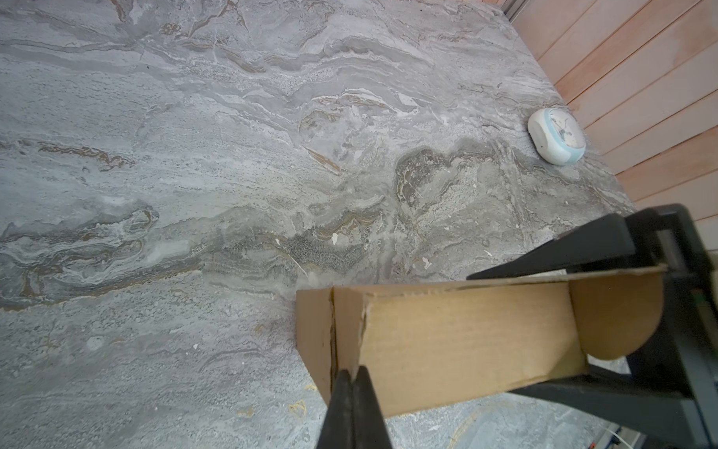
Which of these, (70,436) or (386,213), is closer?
(70,436)

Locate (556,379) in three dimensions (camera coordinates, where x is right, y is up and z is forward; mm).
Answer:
(108, -79, 145)

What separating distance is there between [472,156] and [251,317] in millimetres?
382

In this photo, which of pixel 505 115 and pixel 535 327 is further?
pixel 505 115

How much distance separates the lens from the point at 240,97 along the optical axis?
32.1 cm

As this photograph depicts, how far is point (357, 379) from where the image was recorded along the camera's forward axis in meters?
0.085

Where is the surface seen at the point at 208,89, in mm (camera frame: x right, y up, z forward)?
(-177, 147, 310)

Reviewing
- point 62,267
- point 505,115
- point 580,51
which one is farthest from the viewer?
point 580,51

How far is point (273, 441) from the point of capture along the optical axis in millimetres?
215

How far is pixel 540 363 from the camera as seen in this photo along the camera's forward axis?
5.65 inches

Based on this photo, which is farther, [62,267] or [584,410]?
[62,267]

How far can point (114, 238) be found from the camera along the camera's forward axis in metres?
0.227

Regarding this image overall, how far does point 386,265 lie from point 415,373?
7.50 inches

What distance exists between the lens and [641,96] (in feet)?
1.807

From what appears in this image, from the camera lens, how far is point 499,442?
0.919ft

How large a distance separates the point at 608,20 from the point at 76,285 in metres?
0.921

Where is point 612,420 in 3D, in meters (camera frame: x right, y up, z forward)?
(0.121, -0.088, 0.128)

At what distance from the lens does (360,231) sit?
312 mm

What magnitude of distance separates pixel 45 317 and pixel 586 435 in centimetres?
55.7

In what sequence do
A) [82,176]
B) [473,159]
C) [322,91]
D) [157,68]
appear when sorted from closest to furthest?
[82,176] < [157,68] < [322,91] < [473,159]

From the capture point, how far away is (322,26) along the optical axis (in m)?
0.416

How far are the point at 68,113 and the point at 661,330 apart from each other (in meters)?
0.467

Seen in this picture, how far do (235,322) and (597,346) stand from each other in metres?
0.261
